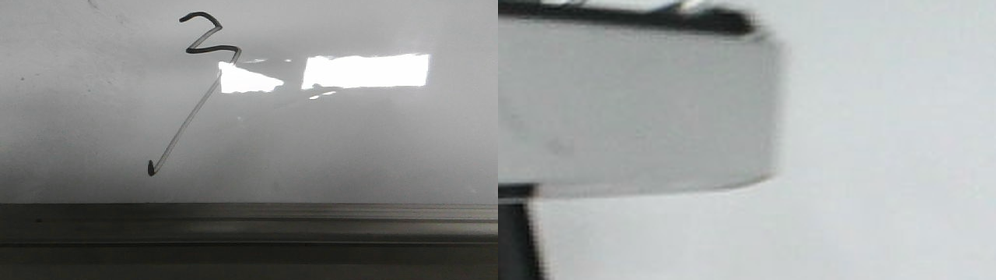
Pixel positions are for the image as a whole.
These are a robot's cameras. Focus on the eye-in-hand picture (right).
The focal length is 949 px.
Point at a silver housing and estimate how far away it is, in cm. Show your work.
Location: (537, 98)
Edges: (527, 0), (534, 185)
Size in pixels = √((534 - 527)² + (185 - 0)²) = 185 px
True size ≈ 2.5 cm
Depth = focal length · true size / size in pixels = 949 · 2.5 / 185 = 12.8 cm
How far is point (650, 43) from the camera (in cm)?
13.5
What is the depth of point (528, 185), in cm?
12.5
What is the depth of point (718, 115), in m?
0.142
